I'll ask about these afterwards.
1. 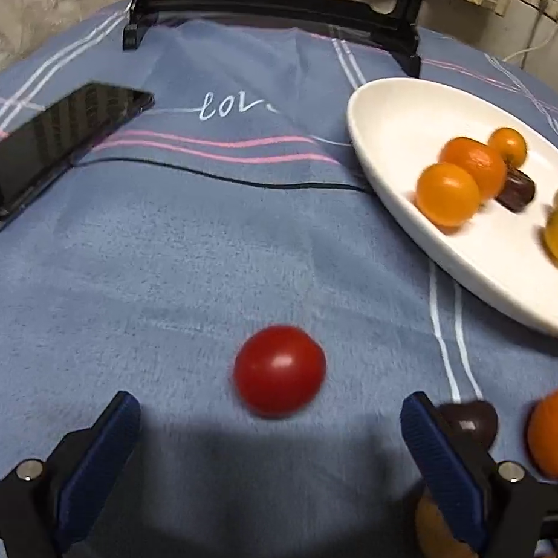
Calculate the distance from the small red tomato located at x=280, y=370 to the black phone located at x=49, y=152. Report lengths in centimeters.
19.6
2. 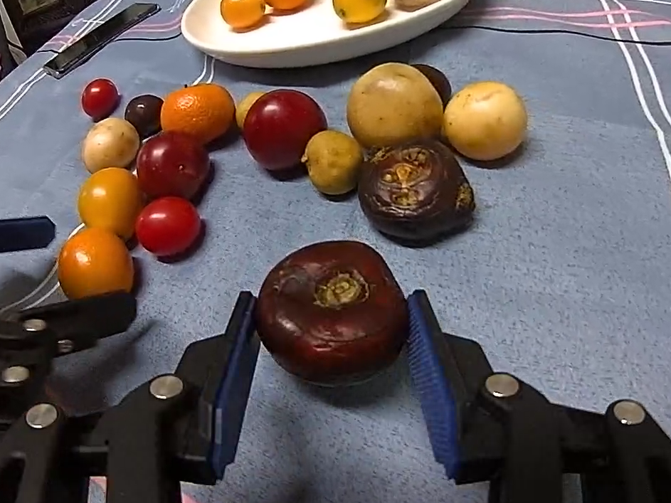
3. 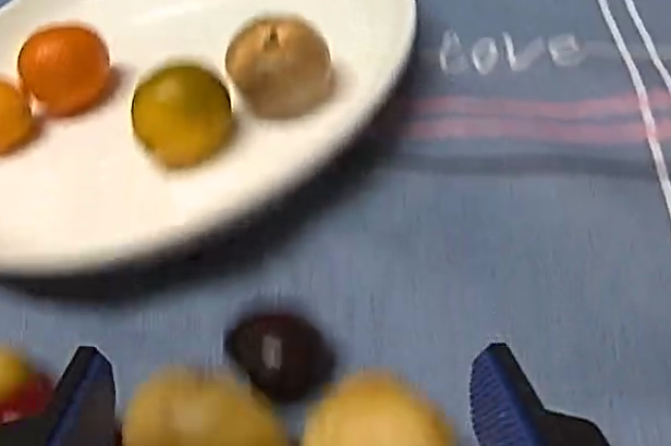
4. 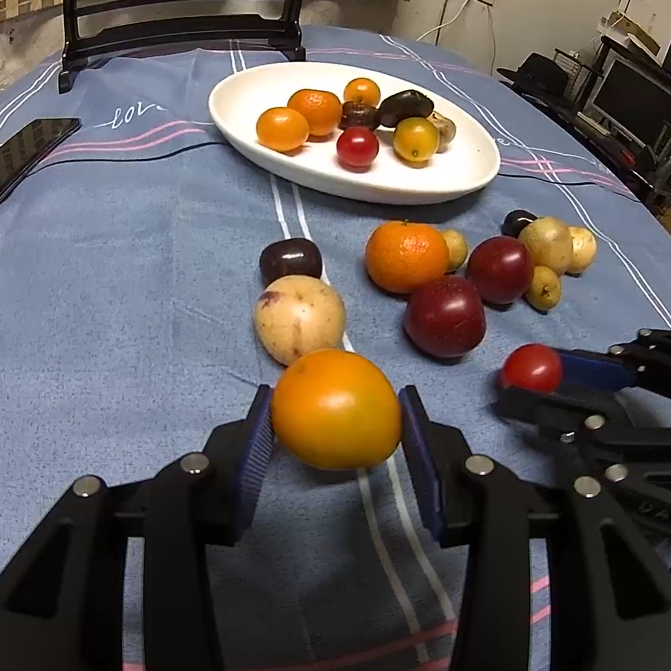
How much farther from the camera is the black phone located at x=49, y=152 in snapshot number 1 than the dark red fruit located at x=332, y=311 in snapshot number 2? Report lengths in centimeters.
8.6
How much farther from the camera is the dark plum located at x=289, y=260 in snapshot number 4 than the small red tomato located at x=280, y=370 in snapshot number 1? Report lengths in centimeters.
5.9
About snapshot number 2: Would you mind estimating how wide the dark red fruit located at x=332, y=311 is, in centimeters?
3.8
